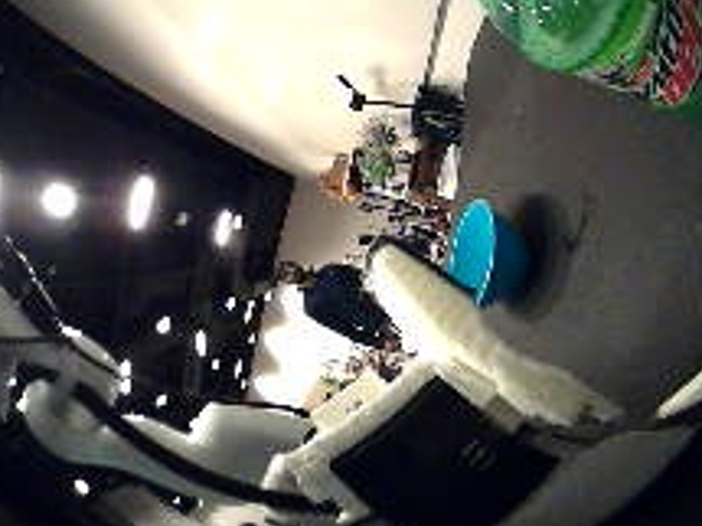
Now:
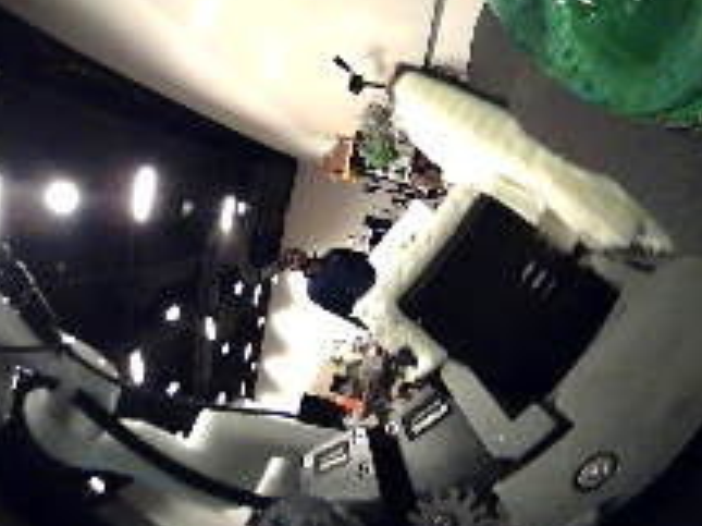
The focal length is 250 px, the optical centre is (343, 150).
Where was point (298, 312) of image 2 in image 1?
[291, 329]
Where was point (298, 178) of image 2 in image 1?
[295, 195]
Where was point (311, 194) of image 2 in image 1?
[308, 211]
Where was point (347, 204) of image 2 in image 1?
[344, 221]
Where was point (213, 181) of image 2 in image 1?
[211, 193]
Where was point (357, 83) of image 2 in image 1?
[358, 101]
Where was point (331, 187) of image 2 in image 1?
[328, 205]
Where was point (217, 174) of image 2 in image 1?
[214, 187]
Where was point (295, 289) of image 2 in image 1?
[289, 305]
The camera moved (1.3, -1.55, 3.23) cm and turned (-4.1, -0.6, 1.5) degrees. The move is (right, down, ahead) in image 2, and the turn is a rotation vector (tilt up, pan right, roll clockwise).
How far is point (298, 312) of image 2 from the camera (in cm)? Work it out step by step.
Same point in image 1: (291, 329)
Lens distortion: too large to triangulate
Depth ≈ 607.5 cm
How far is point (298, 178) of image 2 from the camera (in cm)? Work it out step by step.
Same point in image 1: (295, 195)
Lens distortion: small
With the camera's turn undone = (295, 195) rotated by (4.1, 0.6, -1.5) degrees = (299, 178)
Shift in x = 299 - 298 = 1 px, too small to triangulate
Depth ≈ 717.4 cm
